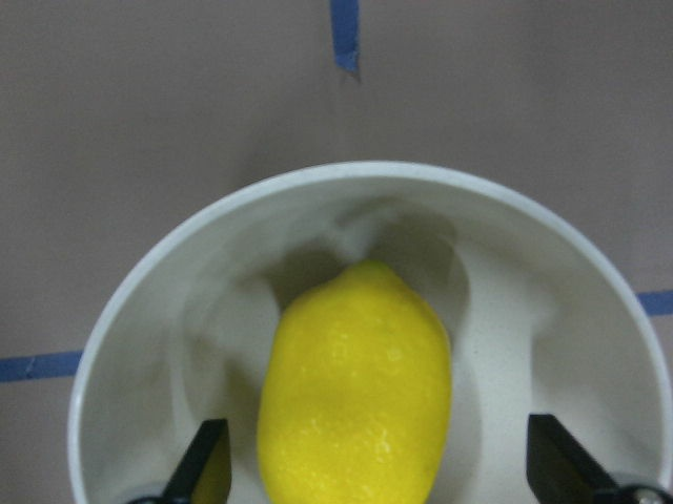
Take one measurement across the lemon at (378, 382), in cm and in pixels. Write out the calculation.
Physical span ≈ 5.5 cm
Endpoints: (264, 382), (450, 382)
Span in pixels = 450 - 264 = 186 px
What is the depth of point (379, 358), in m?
0.132
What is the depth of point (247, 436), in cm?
18.9
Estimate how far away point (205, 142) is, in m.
0.177
